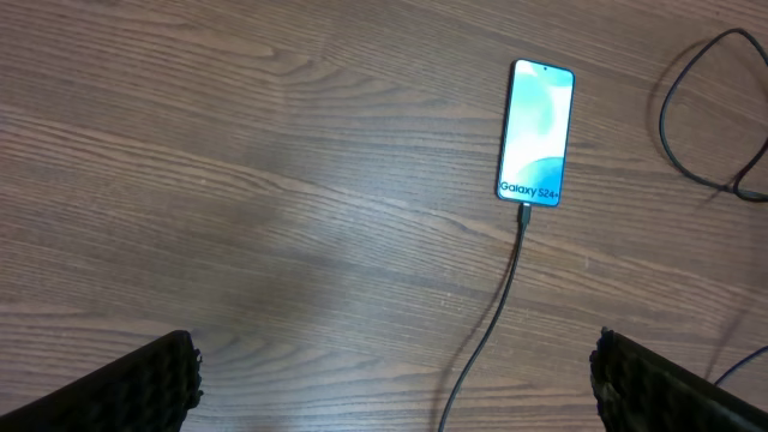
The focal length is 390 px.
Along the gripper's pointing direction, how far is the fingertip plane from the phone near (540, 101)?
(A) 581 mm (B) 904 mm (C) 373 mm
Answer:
C
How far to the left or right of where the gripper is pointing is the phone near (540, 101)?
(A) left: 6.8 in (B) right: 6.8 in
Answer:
B
